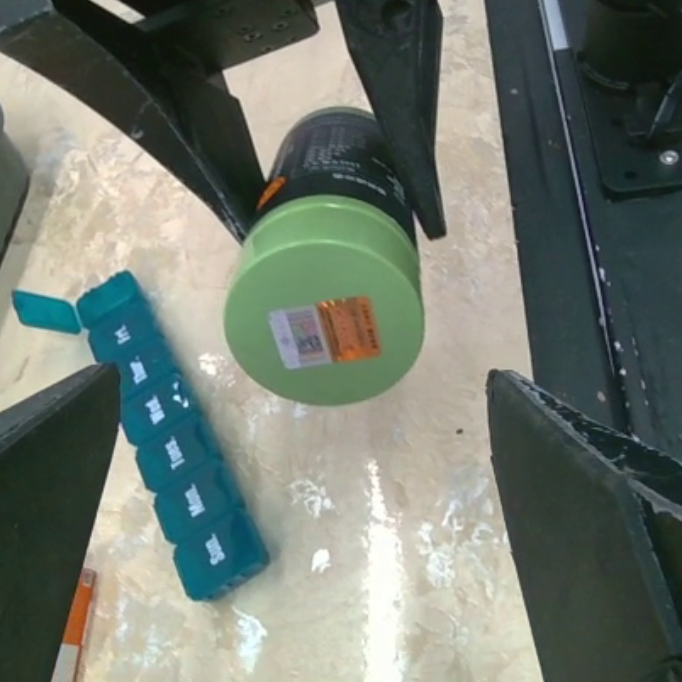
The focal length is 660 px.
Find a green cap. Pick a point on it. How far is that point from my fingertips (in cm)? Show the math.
Where the fingertips would meet: pixel (301, 389), depth ≈ 14.8 cm
Green cap: pixel (324, 318), depth ≈ 16.0 cm
Forward = object depth − fingertip depth = 16.0 − 14.8 = 1.2 cm
Right of the fingertips ≈ 0.5 cm
Down from the fingertips ≈ -1.5 cm
Distance = √(forward² + right² + down²) = √(1.2² + 0.5² + (-1.5)²) = 2.0 cm
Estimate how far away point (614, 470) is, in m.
0.091
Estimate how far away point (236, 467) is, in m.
0.349
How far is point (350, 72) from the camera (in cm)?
48.8
